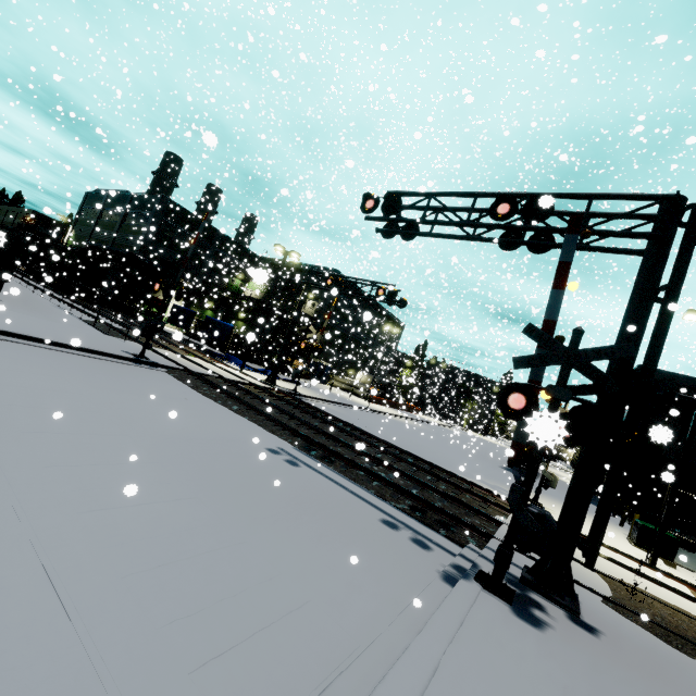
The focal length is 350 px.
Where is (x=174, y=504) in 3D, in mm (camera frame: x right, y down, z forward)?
(-2885, 2596, 5789)

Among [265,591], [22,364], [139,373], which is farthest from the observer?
[139,373]

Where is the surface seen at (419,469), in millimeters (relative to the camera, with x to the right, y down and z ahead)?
(3042, 5178, 14859)

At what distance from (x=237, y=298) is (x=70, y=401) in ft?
157

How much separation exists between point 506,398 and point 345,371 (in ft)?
158

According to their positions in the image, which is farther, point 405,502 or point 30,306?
point 30,306

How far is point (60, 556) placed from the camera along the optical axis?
3910 millimetres

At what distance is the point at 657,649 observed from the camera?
6410 mm

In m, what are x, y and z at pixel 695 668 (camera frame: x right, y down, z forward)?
(6.24, 5.75, 6.25)

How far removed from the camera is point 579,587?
801 cm

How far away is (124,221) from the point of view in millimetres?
46250

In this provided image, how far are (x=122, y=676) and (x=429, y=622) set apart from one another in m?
3.57

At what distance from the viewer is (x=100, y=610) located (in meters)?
3.44

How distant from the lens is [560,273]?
7.15 meters

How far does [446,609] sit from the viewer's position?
510 cm

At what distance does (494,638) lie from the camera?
4910 mm

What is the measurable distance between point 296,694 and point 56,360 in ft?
42.1

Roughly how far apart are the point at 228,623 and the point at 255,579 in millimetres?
849

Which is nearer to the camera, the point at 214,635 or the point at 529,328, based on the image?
the point at 214,635

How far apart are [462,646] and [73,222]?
71689 millimetres

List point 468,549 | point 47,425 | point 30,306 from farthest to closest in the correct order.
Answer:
1. point 30,306
2. point 468,549
3. point 47,425

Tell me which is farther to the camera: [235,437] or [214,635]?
[235,437]

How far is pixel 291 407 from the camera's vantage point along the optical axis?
1902 centimetres
